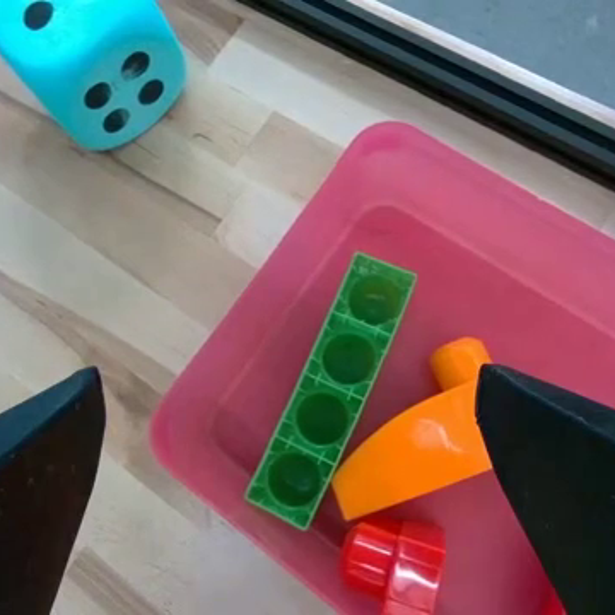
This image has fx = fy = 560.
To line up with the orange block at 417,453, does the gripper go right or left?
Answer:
right
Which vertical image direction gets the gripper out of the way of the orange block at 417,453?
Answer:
up
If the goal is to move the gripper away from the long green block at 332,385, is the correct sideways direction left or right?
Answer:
left
